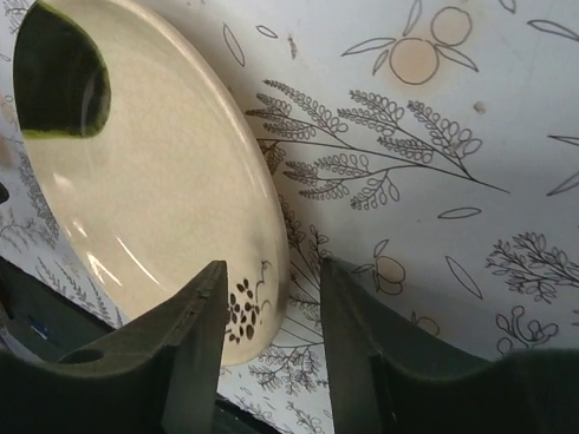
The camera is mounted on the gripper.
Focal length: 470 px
<question>Check whether the distance from the camera to pixel (x=362, y=300) is below 59 millimetres.</question>
<answer>No</answer>
<question>Check whether the distance from the camera to pixel (x=377, y=238) is below 300 millimetres.</question>
<answer>Yes</answer>
<question>Check whether the distance from the camera to pixel (x=248, y=331) is below 87 millimetres.</question>
<answer>No</answer>
